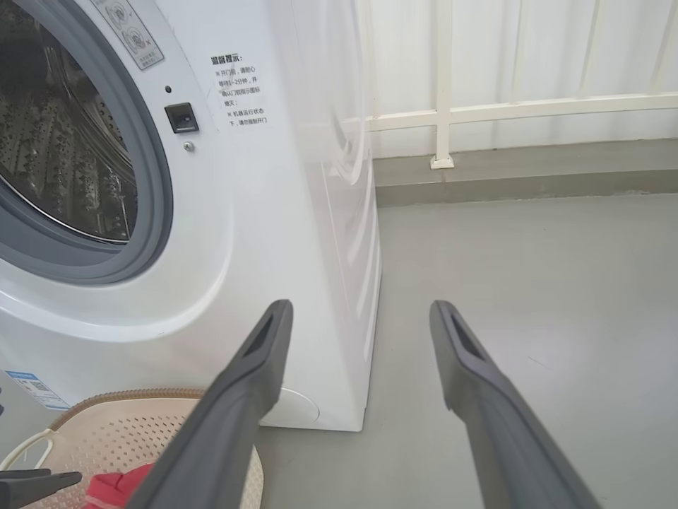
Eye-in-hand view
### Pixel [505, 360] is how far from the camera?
554 mm.

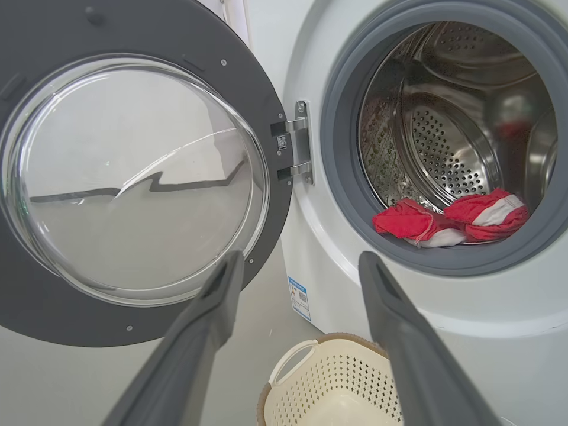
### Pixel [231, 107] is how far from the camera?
399 mm.

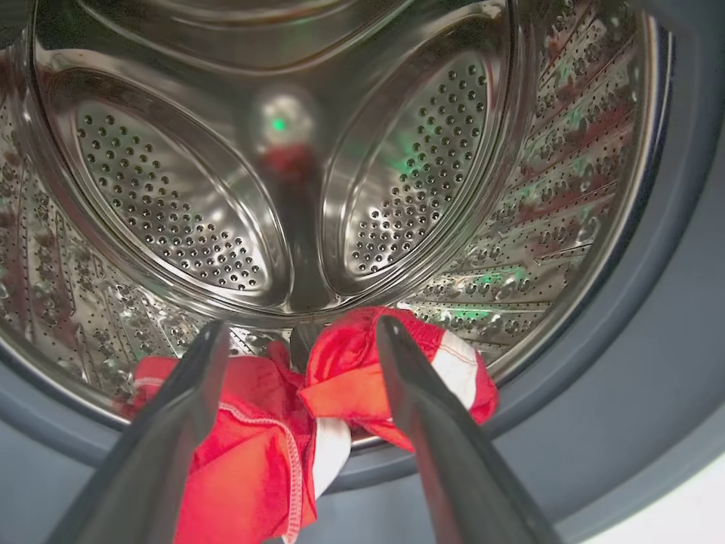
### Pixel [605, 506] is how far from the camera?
139 mm.

